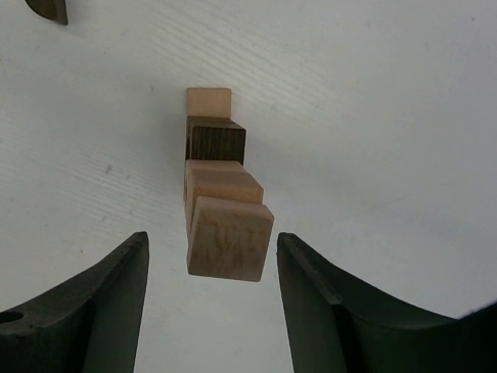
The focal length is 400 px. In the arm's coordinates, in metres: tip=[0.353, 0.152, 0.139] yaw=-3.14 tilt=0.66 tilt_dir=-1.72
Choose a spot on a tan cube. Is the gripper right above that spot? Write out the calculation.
Tan cube: at (230, 230)
Spot straight below the gripper: (214, 227)
Offset right in the image ≈ 0.006 m
Offset up in the image ≈ -0.002 m
Image right, in the arm's axes = (cos(yaw), sin(yaw)) = (cos(-3.14), sin(-3.14)) = (-1.000, -0.002)
Image up, in the arm's axes = (-sin(yaw), cos(yaw)) = (0.002, -1.000)
Move = offset right · image right + offset up · image up = 0.006 · (-1.000, -0.002) + (-0.002) · (0.002, -1.000) = (-0.006, 0.002) m
Target = tip + move = (0.353, 0.152) + (-0.006, 0.002) = (0.347, 0.154) m
Length of the move = √((-0.006)² + 0.002²) = 0.006 m
Lined up (within 0.02 m)? 0.006 < 0.02, so yes
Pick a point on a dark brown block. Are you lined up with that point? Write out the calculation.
Dark brown block: at (215, 138)
Spot straight below the gripper: (214, 227)
Offset right in the image ≈ 0.008 m
Offset up in the image ≈ 0.025 m
Image right, in the arm's axes = (cos(yaw), sin(yaw)) = (cos(-3.14), sin(-3.14)) = (-1.000, -0.002)
Image up, in the arm's axes = (-sin(yaw), cos(yaw)) = (0.002, -1.000)
Move = offset right · image right + offset up · image up = 0.008 · (-1.000, -0.002) + 0.025 · (0.002, -1.000) = (-0.008, -0.025) m
Target = tip + move = (0.353, 0.152) + (-0.008, -0.025) = (0.345, 0.127) m
Length of the move = √((-0.008)² + (-0.025)²) = 0.026 m
Lined up (within 0.02 m)? 0.026 ≥ 0.02, so no
